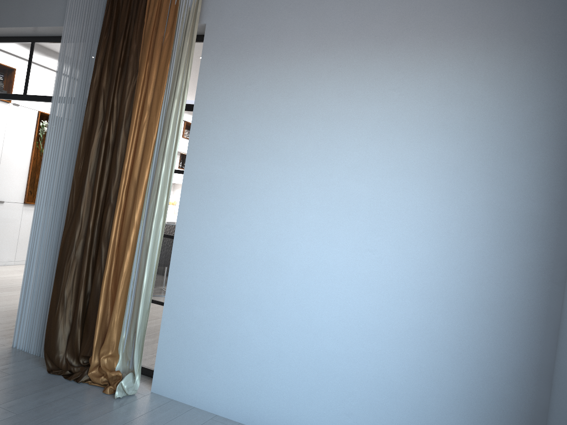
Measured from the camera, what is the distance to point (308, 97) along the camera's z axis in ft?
10.6

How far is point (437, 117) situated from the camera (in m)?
2.90

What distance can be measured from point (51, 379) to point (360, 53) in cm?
310

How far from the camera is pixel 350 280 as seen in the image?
119 inches

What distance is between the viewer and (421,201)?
2898mm

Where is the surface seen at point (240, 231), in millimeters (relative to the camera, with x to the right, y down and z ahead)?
(-297, 218, 3353)

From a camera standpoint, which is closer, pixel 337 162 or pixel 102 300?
pixel 337 162

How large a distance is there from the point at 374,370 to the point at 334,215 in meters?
0.96

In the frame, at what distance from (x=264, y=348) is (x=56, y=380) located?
1.55 m

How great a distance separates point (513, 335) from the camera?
265cm

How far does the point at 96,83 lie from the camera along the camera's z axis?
12.4 feet

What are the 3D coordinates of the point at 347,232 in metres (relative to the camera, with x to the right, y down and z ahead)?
(0.40, 0.20, 3.06)

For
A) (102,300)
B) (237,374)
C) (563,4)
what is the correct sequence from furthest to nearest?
1. (102,300)
2. (237,374)
3. (563,4)

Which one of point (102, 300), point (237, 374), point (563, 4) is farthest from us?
point (102, 300)

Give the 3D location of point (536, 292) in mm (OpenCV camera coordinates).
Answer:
(1356, 497, 2627)

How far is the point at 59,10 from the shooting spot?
419 centimetres

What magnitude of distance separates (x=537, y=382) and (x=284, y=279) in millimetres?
1533

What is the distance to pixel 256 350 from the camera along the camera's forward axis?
3.24m

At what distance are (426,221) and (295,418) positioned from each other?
149cm

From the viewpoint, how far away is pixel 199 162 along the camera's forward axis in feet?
11.6

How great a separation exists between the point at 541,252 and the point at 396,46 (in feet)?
4.80

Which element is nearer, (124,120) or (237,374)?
(237,374)

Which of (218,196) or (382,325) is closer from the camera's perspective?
(382,325)
